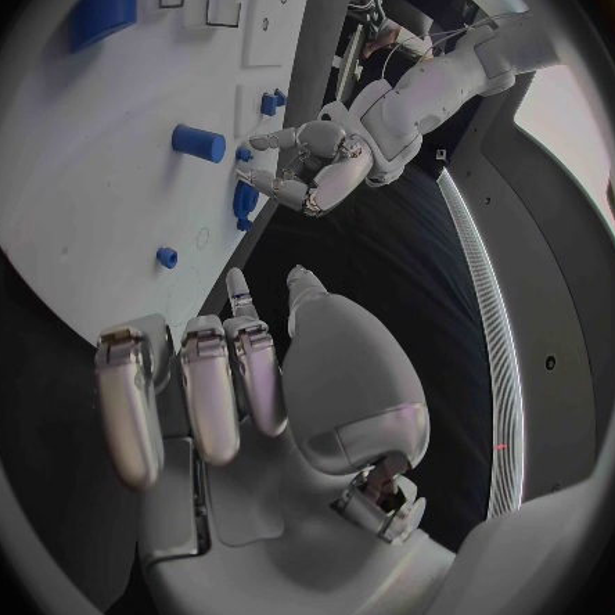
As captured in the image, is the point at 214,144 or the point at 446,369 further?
the point at 446,369

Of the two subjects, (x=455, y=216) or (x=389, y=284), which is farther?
(x=455, y=216)

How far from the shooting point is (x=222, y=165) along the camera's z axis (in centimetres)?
16.9

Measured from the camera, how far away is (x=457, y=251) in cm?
166.3

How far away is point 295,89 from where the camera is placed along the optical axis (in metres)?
0.305

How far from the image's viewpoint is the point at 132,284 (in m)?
0.097

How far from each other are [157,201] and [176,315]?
110mm

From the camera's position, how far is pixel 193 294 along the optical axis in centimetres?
20.4

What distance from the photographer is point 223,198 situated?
0.202 metres

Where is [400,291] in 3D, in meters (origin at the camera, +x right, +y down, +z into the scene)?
(0.535, -0.070, 0.995)

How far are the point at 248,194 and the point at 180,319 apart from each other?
166mm

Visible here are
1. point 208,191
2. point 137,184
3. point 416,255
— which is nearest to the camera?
point 137,184

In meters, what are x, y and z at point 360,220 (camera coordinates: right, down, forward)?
(0.356, -0.453, 1.153)

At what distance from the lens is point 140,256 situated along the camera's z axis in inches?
3.88

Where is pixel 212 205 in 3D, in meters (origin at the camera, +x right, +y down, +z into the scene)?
(-0.107, -0.093, 0.182)

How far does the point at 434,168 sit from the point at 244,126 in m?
3.506

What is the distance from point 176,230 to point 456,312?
1.587 meters

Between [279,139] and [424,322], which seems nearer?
[279,139]

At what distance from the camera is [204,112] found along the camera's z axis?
0.106 m

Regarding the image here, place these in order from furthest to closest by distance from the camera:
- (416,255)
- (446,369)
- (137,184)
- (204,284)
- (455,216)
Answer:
(455,216) → (416,255) → (446,369) → (204,284) → (137,184)

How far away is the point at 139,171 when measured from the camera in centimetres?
7.2

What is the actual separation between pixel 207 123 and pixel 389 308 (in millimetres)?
955

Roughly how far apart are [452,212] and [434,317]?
6.570 feet
